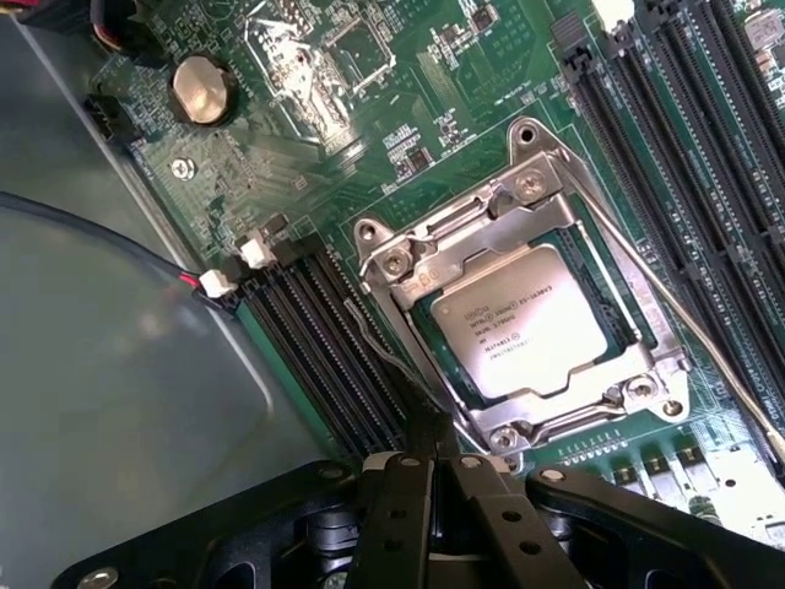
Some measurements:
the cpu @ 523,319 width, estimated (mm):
43
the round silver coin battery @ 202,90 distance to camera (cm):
15.4
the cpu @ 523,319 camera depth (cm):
14.7
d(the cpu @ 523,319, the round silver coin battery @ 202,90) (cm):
12.5
